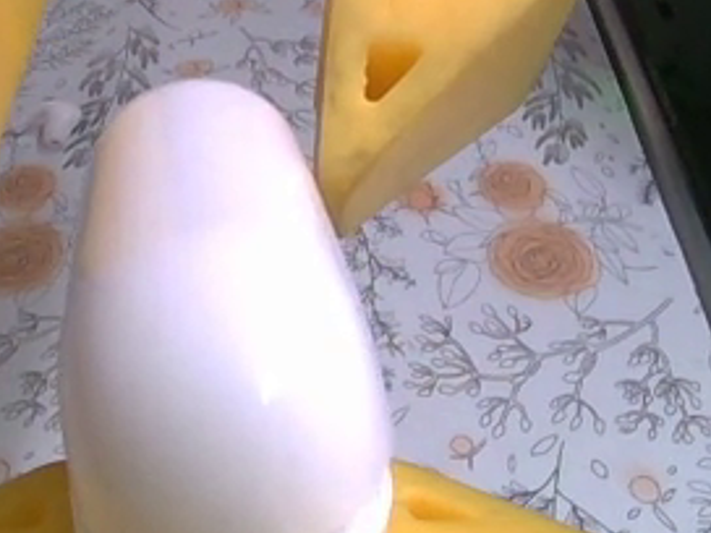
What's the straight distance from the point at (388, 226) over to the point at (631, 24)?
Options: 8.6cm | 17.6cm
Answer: 17.6cm
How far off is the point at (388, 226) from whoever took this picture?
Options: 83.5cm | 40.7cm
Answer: 40.7cm
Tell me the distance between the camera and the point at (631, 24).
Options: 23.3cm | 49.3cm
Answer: 49.3cm
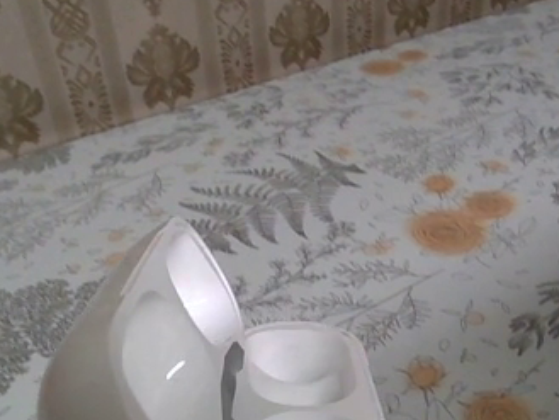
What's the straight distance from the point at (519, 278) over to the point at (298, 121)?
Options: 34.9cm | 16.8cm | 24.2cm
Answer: 24.2cm
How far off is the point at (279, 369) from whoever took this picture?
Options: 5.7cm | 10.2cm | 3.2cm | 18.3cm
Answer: 10.2cm
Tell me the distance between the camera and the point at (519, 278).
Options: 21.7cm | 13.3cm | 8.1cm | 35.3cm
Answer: 35.3cm
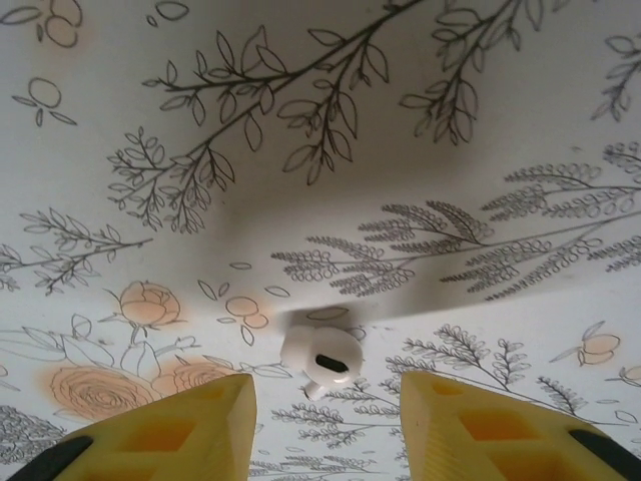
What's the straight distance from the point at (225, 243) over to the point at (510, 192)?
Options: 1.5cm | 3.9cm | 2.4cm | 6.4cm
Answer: 6.4cm
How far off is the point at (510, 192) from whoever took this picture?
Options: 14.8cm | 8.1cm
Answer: 8.1cm
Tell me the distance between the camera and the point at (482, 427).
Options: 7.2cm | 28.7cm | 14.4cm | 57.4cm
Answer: 7.2cm
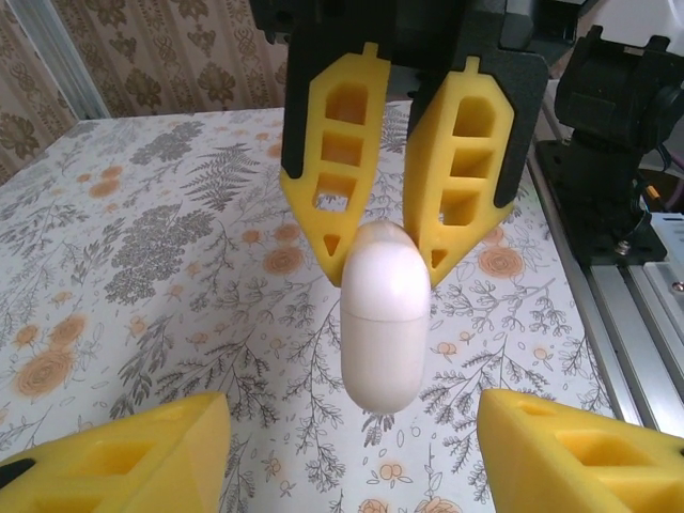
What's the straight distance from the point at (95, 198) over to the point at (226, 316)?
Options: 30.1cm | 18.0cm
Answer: 30.1cm
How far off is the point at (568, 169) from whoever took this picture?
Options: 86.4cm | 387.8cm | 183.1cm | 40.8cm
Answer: 40.8cm
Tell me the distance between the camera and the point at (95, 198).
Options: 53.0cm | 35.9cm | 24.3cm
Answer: 53.0cm
